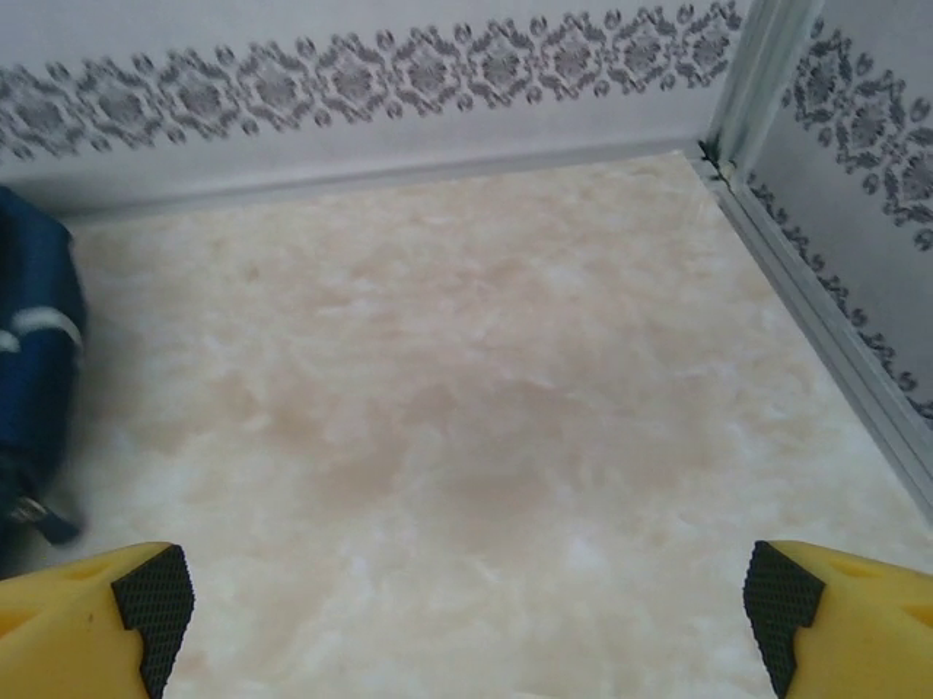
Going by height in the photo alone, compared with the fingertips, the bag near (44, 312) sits higher.
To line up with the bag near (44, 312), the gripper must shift left.
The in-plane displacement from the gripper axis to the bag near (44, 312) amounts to 8.9 in to the left and 1.5 in down.
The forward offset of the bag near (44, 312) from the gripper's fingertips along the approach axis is 8.6 in.
